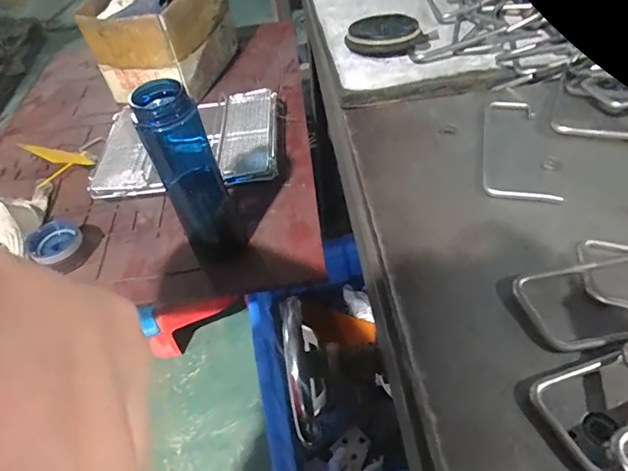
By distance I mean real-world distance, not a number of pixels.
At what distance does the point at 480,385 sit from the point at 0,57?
2.799 meters

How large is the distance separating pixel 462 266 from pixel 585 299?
2.86 inches

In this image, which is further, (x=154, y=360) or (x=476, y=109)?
(x=154, y=360)

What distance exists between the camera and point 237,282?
0.586m

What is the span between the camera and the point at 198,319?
1101 mm

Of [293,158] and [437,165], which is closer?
[437,165]

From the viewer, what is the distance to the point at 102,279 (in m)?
0.644

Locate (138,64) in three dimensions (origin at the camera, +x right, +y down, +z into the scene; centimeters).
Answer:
(-32.6, -31.8, 81.6)

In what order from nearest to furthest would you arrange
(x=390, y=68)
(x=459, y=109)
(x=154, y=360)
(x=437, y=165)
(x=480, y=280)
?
(x=480, y=280) < (x=437, y=165) < (x=459, y=109) < (x=390, y=68) < (x=154, y=360)

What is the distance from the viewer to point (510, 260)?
28.6 centimetres

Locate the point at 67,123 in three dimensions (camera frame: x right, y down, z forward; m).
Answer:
(-0.499, -0.226, 0.886)

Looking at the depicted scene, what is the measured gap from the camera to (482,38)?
457 millimetres

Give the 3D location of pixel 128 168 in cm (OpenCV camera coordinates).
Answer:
(-31.0, -11.1, 73.3)

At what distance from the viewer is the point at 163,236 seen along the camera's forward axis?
672mm

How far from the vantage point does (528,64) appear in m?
0.432

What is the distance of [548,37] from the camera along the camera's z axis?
455 millimetres

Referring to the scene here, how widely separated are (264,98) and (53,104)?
20.77 inches

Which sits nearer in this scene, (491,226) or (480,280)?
(480,280)

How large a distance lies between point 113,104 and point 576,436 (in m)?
0.922

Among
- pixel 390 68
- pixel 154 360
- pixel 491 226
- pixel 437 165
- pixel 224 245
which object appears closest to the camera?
pixel 491 226

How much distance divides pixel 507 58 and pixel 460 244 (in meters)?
0.253

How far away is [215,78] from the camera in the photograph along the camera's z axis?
3.123ft

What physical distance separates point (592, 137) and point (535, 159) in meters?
0.055
